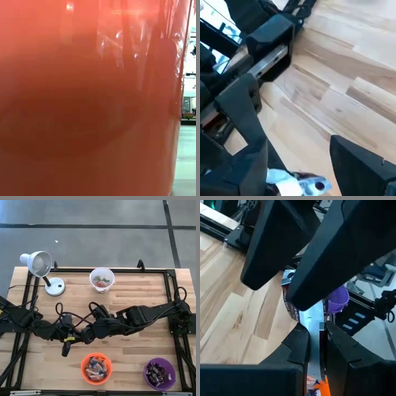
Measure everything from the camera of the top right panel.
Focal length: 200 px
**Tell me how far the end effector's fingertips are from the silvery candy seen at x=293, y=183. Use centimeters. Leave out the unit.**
2.2

